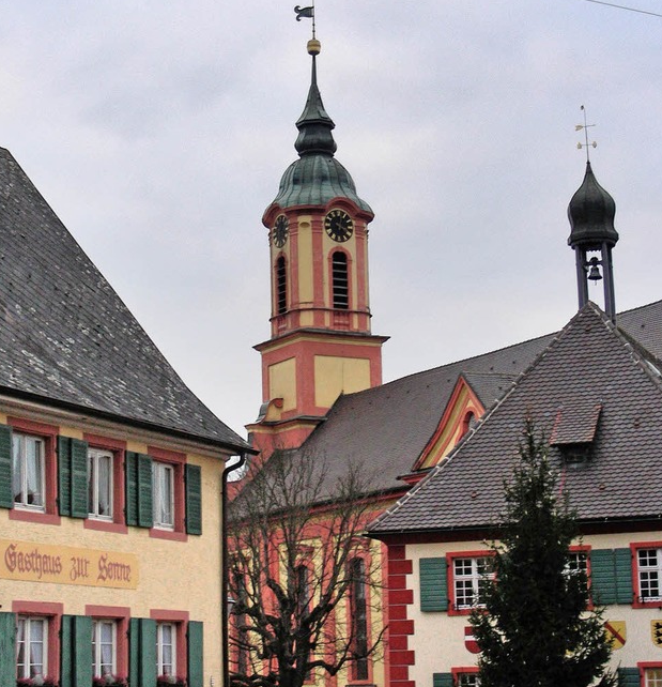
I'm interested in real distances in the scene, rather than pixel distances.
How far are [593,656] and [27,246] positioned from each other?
11.8m

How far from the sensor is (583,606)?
92.4 ft

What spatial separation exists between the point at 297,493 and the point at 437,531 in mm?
20776

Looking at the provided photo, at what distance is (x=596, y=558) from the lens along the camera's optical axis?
31.2m

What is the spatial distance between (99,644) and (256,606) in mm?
13516

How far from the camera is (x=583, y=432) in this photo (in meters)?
32.6

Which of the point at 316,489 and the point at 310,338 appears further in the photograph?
the point at 310,338

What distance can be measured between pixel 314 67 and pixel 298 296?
13.0 meters

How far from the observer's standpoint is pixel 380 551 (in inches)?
2197

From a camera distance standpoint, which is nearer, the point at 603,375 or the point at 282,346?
the point at 603,375

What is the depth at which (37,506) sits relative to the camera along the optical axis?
26.4 metres

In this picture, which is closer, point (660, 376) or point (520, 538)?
point (520, 538)

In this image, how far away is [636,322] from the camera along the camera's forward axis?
52.9m

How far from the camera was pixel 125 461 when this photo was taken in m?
28.7

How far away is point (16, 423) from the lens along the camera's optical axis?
1020 inches

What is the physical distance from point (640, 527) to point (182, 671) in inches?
329

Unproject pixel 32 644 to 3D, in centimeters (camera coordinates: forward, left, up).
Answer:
(2611, 443, -447)

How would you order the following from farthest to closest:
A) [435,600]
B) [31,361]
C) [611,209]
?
[611,209] → [435,600] → [31,361]

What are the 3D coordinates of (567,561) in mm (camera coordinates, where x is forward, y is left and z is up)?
(28386, -3815, -3513)

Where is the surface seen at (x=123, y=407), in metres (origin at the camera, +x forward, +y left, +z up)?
(28.52, 3.36, -1.03)

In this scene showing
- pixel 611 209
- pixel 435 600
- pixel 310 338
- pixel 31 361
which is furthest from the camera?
pixel 310 338

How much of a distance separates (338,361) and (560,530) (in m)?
41.8

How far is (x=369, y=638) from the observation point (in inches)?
2115
